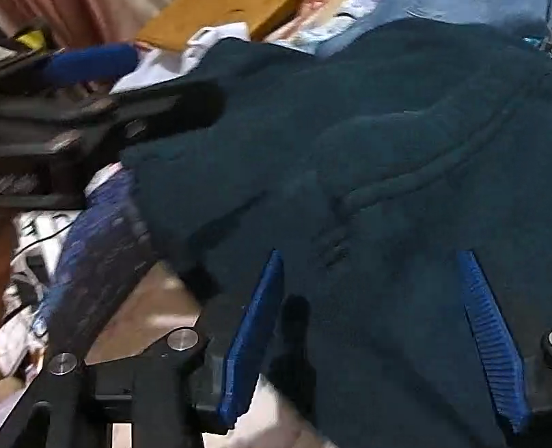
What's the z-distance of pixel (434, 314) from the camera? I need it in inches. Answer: 5.5 inches.
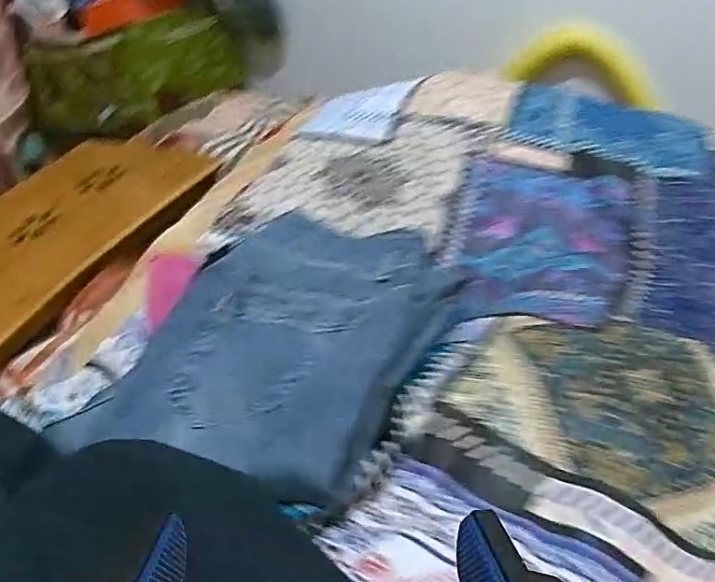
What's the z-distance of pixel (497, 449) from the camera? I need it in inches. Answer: 12.9 inches.
